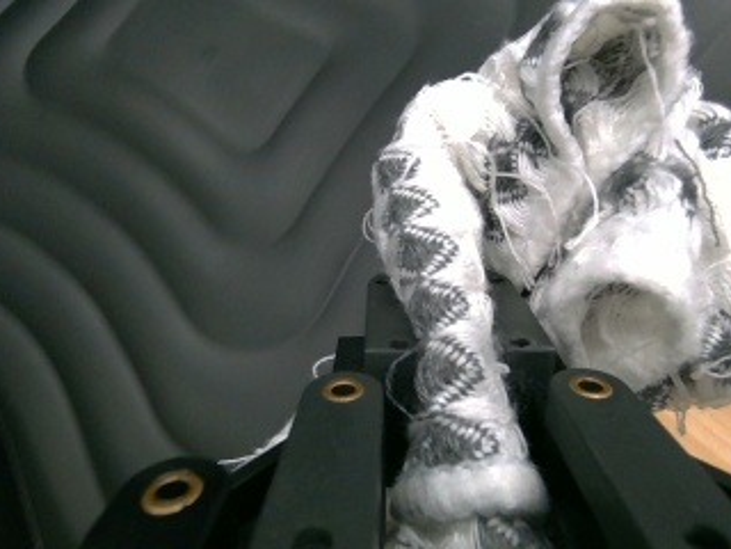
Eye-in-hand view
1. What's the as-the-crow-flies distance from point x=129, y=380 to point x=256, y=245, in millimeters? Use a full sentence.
The 3D distance between point x=129, y=380 and point x=256, y=245 comes to 99 mm.
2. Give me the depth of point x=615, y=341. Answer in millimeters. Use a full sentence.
The scene depth at point x=615, y=341 is 91 mm.
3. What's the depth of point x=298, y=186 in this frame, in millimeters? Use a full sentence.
The z-distance from the camera to point x=298, y=186 is 318 mm.
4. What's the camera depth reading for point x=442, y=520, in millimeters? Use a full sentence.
The depth of point x=442, y=520 is 63 mm.
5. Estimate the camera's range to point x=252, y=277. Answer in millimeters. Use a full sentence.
Point x=252, y=277 has a depth from the camera of 286 mm.
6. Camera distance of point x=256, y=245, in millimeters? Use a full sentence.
The camera is separated from point x=256, y=245 by 298 mm.
